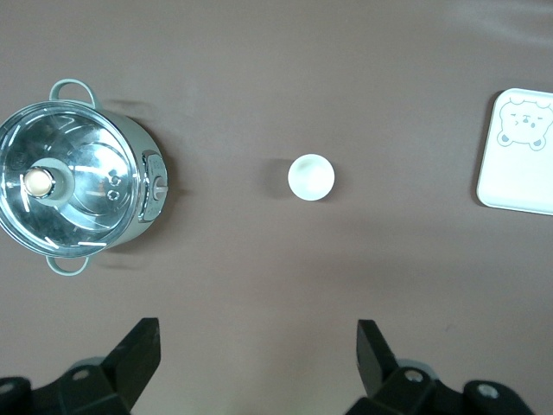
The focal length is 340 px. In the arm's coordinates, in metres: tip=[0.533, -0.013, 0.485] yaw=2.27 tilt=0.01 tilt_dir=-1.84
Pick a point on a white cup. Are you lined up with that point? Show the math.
White cup: at (312, 172)
Going straight down, the gripper lands at: (275, 222)
Offset right in the image: about 0.067 m
Offset up in the image: about 0.094 m
Image right, in the arm's axes = (cos(yaw), sin(yaw)) = (cos(2.27), sin(2.27)) = (-0.644, 0.765)
Image up, in the arm's axes = (-sin(yaw), cos(yaw)) = (-0.765, -0.644)
Move = offset right * image right + offset up * image up = 0.067 * (-0.644, 0.765) + 0.094 * (-0.765, -0.644) = (-0.115, -0.009) m
Target = tip + move = (0.533, -0.013) + (-0.115, -0.009) = (0.418, -0.022) m
Distance to move = sqrt((-0.115)^2 + (-0.009)^2) = 0.115 m
Lined up (within 0.02 m)? 0.115 >= 0.02, so no
